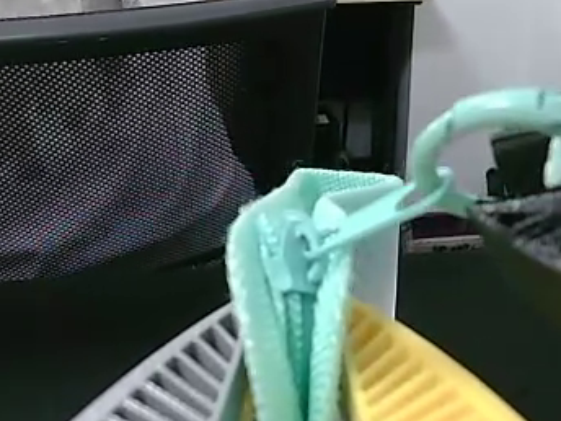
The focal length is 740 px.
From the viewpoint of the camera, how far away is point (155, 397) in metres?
0.099

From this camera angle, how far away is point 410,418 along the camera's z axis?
0.091 meters

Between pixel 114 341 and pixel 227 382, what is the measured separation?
1.101 ft

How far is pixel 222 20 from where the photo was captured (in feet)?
1.708

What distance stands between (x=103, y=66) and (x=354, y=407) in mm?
471

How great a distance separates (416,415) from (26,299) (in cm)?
40.0

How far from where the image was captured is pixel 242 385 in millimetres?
105

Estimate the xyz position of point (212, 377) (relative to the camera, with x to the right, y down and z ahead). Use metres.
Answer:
(-0.009, 0.023, 0.103)

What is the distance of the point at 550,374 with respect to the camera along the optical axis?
1.286 feet

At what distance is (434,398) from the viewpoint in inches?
3.62

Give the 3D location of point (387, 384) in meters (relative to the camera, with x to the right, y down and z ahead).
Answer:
(0.014, 0.023, 0.097)

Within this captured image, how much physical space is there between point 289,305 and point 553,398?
12.40 inches

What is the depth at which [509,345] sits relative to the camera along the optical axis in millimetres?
411

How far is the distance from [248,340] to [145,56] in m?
0.458

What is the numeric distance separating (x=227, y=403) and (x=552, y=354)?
0.346m

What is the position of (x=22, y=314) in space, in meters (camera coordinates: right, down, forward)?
(-0.148, 0.059, 0.444)

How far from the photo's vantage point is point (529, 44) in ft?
5.421

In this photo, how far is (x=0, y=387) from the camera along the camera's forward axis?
0.396m
